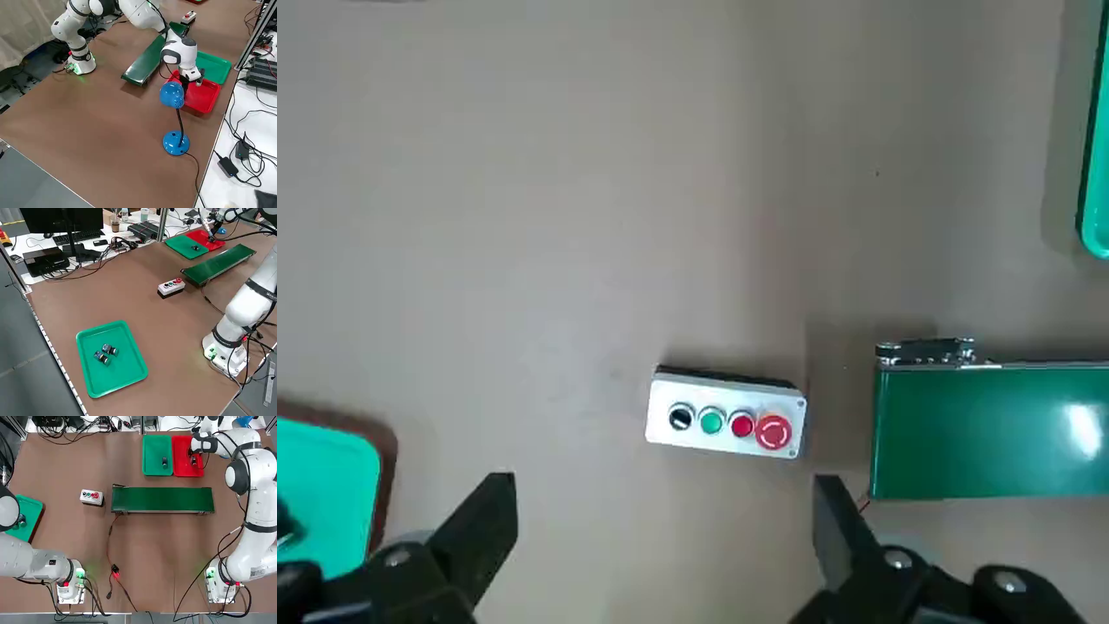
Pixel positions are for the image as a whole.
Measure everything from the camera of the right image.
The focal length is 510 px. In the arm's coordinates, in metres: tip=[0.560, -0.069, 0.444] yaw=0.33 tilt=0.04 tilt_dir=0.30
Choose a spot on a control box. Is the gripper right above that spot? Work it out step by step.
Control box: at (725, 416)
Going straight down, the gripper lands at: (680, 313)
Error right in the picture: about 0.048 m
Error up in the picture: about -0.103 m
Picture right, in the arm's axes = (cos(yaw), sin(yaw)) = (cos(0.33), sin(0.33)) = (0.946, 0.324)
Picture up, in the arm's axes = (-sin(yaw), cos(yaw)) = (-0.324, 0.946)
Move = error right * picture right + error up * picture up = 0.048 * (0.946, 0.324) + (-0.103) * (-0.324, 0.946) = (0.079, -0.082) m
New position = tip + move = (0.560, -0.069) + (0.079, -0.082) = (0.639, -0.151) m
Length of the move = sqrt(0.079^2 + (-0.082)^2) = 0.114 m
Lined up (within 0.02 m)? 0.114 >= 0.02, so no
